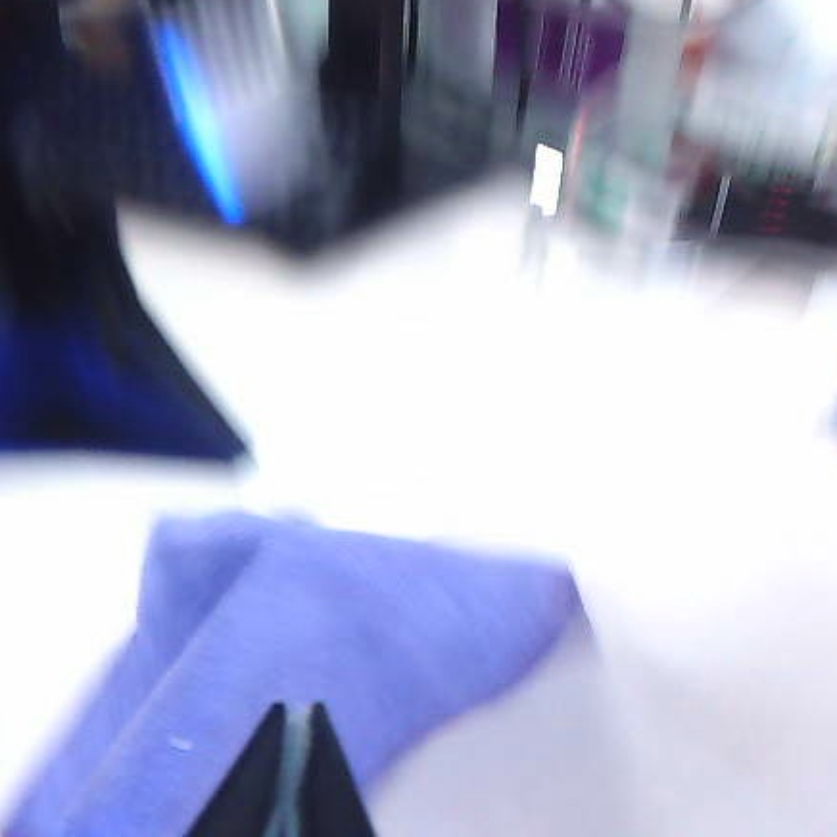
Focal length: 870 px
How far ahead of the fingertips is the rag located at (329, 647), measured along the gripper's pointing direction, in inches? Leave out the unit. 6.7
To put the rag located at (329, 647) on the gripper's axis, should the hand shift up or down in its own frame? down
